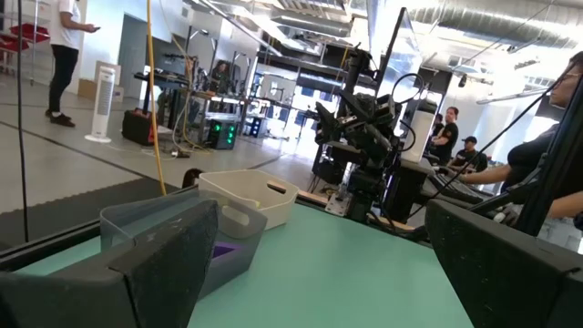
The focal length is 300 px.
- pixel <219, 24>-pixel <187, 230> closer to camera: Pixel <187, 230>
- pixel <433, 13> or pixel <121, 188> in front: Pixel <121, 188>
- depth gap pixel <38, 77> vs pixel <102, 75>: 1.52 m
- pixel <466, 13> depth from viewpoint: 3.33 m
